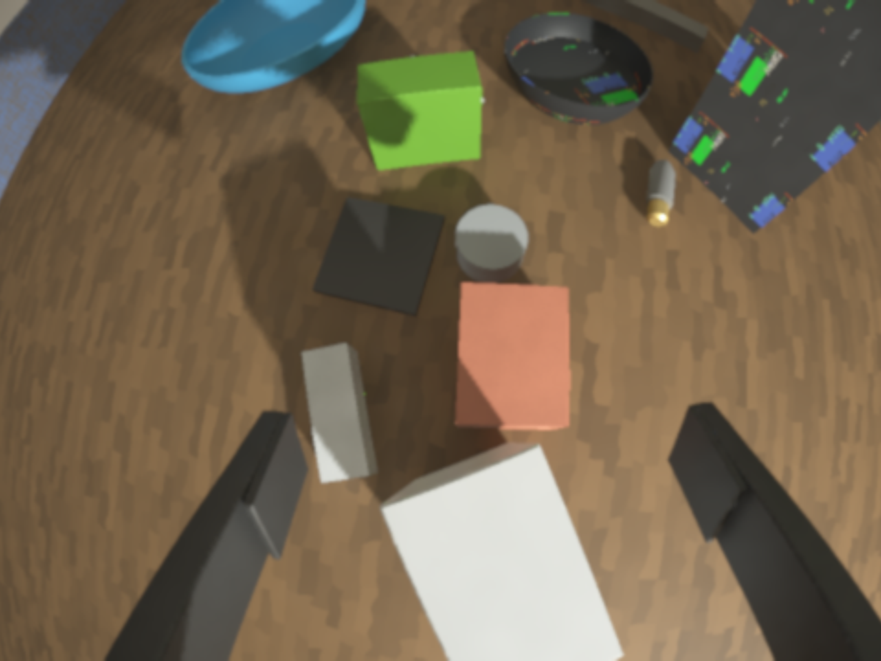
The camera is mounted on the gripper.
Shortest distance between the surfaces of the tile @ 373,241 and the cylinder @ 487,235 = 0.4in
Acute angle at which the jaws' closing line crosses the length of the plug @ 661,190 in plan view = 71 degrees
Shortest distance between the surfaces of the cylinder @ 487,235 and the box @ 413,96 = 1.8in
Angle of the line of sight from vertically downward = 15 degrees
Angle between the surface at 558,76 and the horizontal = 0 degrees
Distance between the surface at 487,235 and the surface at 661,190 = 4.3in
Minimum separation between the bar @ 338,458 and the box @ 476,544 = 0.8in
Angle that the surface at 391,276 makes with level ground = 0 degrees
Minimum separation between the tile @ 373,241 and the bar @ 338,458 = 1.0in
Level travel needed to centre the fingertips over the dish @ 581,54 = 9.8in
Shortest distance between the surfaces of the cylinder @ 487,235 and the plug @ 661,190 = 3.0in
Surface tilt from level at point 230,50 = 30 degrees
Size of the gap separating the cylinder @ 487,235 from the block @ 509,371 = 0.6in
